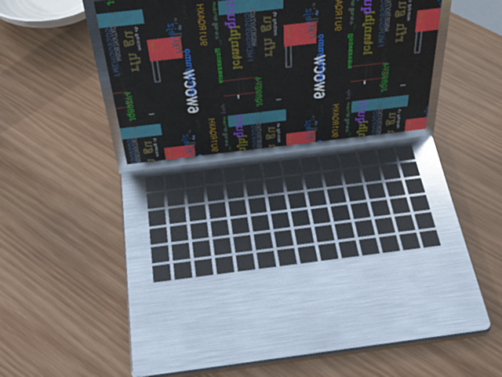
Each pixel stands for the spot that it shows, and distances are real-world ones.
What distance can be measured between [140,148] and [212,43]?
131mm

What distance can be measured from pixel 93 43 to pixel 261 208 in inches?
8.42

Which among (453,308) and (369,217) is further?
(369,217)

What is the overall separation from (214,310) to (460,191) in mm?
268

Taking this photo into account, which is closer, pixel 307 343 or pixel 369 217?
pixel 307 343

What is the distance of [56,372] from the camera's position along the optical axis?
0.657m

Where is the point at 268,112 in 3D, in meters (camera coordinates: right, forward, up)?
(0.017, 0.721, 0.071)

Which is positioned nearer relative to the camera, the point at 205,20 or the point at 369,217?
the point at 205,20

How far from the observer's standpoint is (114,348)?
0.667 m

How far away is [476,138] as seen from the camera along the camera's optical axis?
2.549 feet

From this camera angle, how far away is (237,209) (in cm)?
72.2

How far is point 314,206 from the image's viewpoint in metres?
0.724

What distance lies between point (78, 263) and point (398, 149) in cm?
32.6

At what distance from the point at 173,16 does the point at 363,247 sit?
0.872ft

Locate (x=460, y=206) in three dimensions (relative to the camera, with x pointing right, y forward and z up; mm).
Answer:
(200, 736, -18)

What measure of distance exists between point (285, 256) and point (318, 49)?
18.8cm

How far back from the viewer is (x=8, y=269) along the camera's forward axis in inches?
27.82

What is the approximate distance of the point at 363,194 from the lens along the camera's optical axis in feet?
2.393

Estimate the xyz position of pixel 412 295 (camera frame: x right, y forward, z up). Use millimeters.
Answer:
(142, 677, -94)

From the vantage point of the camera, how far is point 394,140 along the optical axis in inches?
30.01

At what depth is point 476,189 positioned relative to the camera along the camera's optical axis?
0.746 metres
